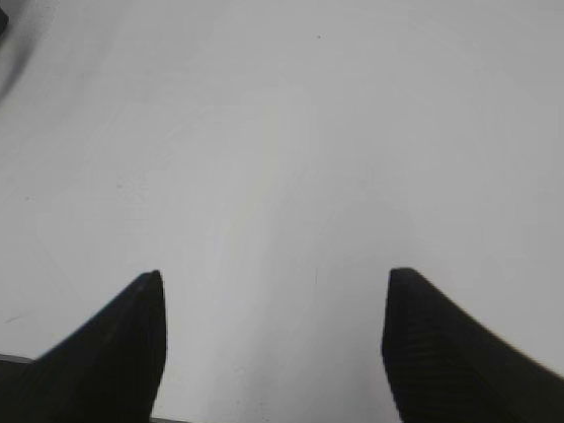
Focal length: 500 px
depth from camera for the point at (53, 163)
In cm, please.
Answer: 41.4 centimetres.
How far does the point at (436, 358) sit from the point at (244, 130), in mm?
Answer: 368 millimetres.
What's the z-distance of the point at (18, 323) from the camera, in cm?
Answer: 33.7 centimetres.
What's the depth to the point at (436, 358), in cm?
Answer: 9.1 centimetres.
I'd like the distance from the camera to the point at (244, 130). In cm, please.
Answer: 44.0 centimetres.
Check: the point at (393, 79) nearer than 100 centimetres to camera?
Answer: Yes.
